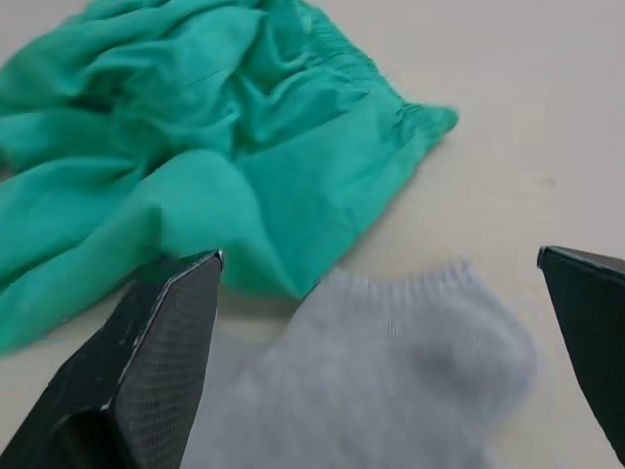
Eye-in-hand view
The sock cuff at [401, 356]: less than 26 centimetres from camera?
yes
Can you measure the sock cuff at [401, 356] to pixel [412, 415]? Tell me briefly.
My estimate is 2.1 centimetres.
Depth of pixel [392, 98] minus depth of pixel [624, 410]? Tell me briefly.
Roughly 18.3 centimetres farther from the camera.
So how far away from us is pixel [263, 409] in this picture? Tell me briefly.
I'd estimate 16.2 centimetres.
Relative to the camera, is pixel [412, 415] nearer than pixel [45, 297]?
yes
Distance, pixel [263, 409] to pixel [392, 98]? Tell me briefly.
Roughly 17.7 centimetres in a straight line.
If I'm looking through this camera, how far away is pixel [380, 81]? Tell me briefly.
27.2 centimetres or so.
